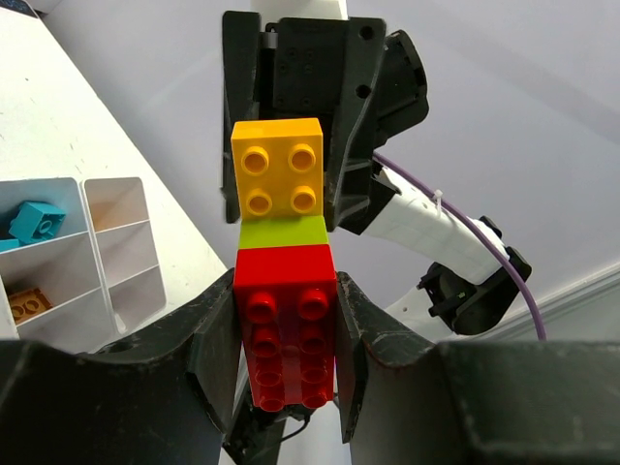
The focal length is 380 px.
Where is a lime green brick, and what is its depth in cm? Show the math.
Position in the image: (282, 232)
Opposite edges: (240, 235), (324, 229)
Size in pixels = sqrt((324 - 240)^2 + (235 - 229)^2) = 84 px
True size ≈ 3.1 cm
Depth = focal length * true size / size in pixels = 380 * 3.1 / 84 = 14.0 cm
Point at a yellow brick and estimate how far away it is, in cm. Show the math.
Position in the image: (278, 170)
Opposite edges: (276, 120), (279, 219)
Size in pixels = sqrt((279 - 276)^2 + (219 - 120)^2) = 99 px
True size ≈ 3.6 cm
Depth = focal length * true size / size in pixels = 380 * 3.6 / 99 = 13.8 cm
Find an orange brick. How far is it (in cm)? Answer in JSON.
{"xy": [24, 303], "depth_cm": 35.8}
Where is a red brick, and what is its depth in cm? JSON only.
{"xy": [286, 329], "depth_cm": 12.9}
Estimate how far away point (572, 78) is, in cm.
67.0
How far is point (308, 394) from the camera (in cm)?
14.4
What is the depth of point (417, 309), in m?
0.504
